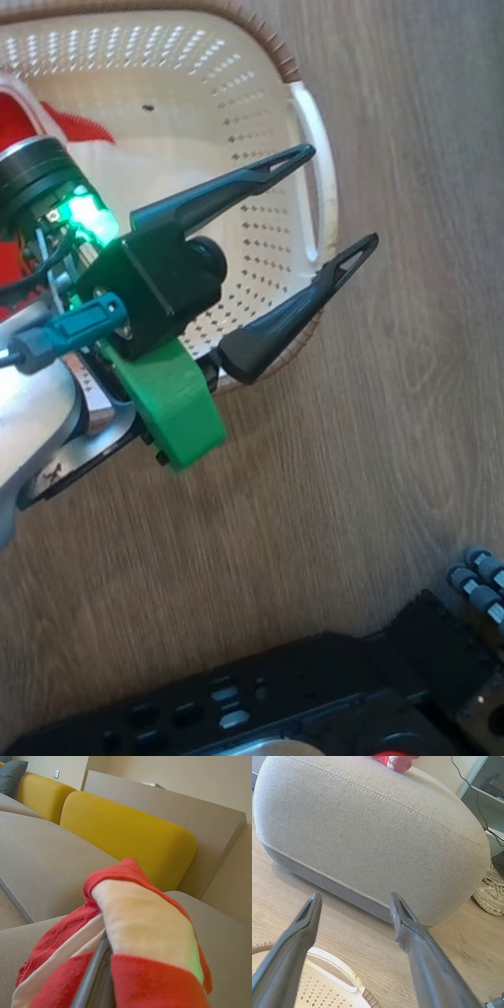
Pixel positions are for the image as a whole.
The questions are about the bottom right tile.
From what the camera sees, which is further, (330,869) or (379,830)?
(330,869)

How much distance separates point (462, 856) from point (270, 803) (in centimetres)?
42.5

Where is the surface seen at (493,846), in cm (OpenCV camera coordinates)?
(92.9, -29.1, 145.6)

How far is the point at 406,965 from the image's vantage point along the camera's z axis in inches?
18.71

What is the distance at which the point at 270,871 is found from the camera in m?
0.514

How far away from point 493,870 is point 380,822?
0.976 meters

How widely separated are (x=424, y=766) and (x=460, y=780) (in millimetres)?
307

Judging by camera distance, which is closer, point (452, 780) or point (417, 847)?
point (417, 847)

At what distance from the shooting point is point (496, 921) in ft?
2.762

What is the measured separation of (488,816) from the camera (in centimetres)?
144.5

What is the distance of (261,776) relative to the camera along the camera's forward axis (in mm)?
345

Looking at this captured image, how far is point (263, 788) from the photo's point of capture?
0.348 meters

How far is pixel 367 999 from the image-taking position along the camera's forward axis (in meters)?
0.233

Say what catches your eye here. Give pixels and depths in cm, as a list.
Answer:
- seat [365, 826]: 34.3 cm

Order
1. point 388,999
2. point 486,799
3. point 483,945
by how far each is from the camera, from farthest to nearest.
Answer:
1. point 486,799
2. point 483,945
3. point 388,999

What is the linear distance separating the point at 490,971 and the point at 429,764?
1479mm

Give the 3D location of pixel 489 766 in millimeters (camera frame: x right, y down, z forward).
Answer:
(836, -870, 1305)

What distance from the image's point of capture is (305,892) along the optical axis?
1.683 feet
